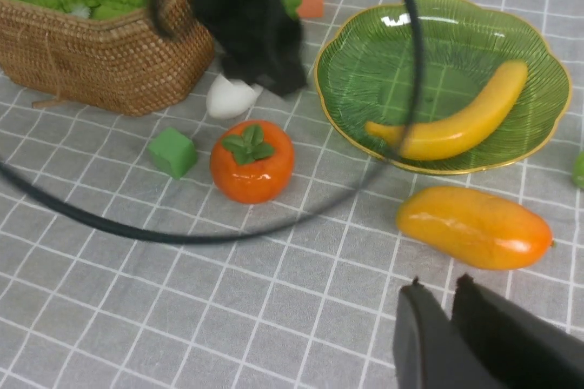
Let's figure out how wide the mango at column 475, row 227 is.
Probably around 6.1 centimeters.
